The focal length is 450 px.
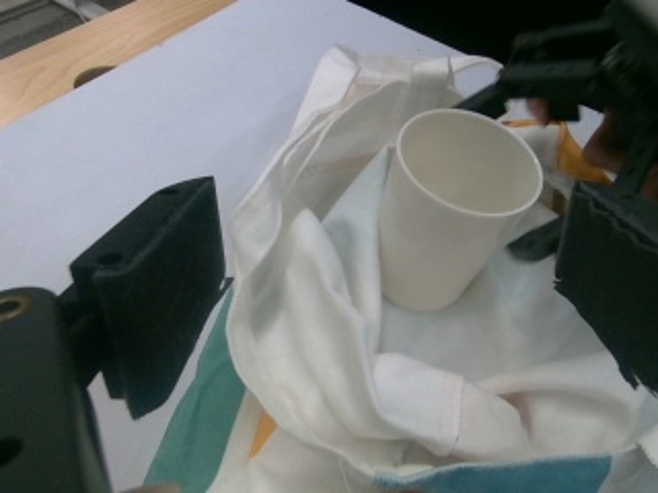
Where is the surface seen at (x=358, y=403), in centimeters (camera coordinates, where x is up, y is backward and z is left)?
(-6.6, -18.8, -1.3)

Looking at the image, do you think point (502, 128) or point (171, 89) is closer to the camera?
point (502, 128)

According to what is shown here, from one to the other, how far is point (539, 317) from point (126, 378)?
0.248 m

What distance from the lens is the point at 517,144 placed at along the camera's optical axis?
0.721 feet

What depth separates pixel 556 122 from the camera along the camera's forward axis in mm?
248

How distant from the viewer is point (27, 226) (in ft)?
0.944

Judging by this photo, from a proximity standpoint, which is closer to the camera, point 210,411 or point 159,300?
point 159,300

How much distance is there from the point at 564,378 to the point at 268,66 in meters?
0.347

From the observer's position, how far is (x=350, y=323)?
7.46 inches

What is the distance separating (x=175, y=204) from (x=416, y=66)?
226mm

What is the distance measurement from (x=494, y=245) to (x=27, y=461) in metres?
0.208

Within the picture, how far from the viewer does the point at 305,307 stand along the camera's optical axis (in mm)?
214

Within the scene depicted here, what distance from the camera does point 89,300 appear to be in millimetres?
73

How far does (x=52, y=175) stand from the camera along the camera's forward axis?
0.313 meters

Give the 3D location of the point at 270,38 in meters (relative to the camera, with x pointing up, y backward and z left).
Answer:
(0.202, -0.435, 0.056)

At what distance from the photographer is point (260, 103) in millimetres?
377

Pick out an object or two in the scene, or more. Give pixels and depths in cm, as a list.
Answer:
- white tote bag (358, 378): 18.8 cm

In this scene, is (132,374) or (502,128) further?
(502,128)
